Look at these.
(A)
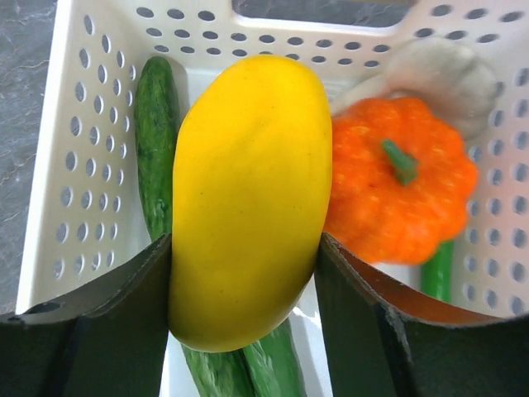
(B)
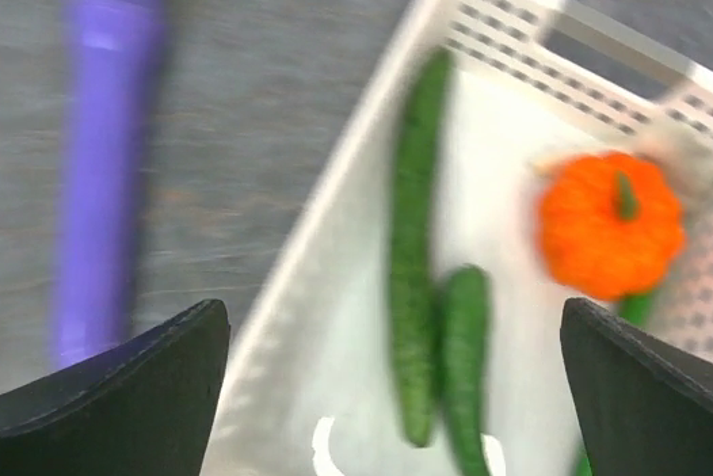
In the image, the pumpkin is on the right.
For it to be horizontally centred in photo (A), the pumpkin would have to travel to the left.
